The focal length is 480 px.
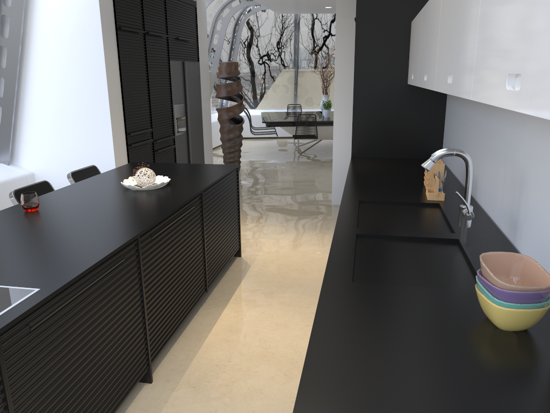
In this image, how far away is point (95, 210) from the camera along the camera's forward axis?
2782 mm

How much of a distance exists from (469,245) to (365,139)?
2409 mm

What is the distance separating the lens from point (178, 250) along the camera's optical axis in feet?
9.54

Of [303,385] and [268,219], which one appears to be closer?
[303,385]

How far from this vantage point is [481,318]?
4.96 ft

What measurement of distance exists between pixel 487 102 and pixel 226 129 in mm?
6862

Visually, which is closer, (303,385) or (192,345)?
(303,385)

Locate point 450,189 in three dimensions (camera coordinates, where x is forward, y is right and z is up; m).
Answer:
(3.21, 1.18, 0.12)

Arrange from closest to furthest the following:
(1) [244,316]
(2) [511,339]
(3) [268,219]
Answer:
(2) [511,339] < (1) [244,316] < (3) [268,219]

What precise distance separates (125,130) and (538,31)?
4621 mm

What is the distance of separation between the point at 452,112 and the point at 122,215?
274 centimetres

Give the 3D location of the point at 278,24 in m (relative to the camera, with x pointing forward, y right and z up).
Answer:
(11.67, 0.09, 4.45)

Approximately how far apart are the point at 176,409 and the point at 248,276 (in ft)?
5.44

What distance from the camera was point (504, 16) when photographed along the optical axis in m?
1.22

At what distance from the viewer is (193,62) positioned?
6716 millimetres

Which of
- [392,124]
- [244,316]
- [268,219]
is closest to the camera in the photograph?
[244,316]

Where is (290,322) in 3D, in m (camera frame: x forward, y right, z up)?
(3.21, 0.11, -0.78)

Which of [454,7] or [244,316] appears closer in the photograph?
[454,7]

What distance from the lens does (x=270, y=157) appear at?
31.6 ft

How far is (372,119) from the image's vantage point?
4365 millimetres

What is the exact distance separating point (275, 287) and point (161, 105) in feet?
10.4

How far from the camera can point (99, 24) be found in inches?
179

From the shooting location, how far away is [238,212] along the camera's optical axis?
4.26 m
